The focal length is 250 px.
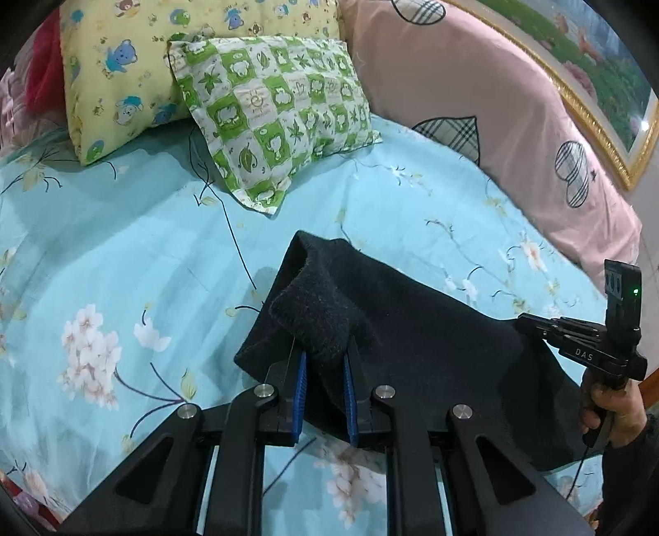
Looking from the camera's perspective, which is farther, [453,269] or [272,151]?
[453,269]

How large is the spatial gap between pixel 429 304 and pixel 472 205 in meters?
0.352

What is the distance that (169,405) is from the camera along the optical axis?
119 millimetres

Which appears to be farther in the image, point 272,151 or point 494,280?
point 494,280

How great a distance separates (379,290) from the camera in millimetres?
187

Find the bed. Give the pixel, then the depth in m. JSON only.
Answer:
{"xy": [124, 256], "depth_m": 0.158}

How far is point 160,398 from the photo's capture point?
11.8 cm

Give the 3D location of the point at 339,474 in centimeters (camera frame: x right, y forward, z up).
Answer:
(1.0, 12.8, -12.8)

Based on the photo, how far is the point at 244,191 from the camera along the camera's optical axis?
0.809 ft

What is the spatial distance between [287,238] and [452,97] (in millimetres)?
489

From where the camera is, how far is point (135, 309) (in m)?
0.141

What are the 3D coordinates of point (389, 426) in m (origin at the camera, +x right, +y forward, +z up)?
(0.020, 0.064, -0.044)

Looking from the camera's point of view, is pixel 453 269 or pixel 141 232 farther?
pixel 453 269

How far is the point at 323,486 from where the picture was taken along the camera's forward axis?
12.1 centimetres

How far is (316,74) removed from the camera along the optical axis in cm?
26.5

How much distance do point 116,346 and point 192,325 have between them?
0.193 ft

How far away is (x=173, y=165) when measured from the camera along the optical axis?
0.228 meters

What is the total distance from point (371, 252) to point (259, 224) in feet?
0.389
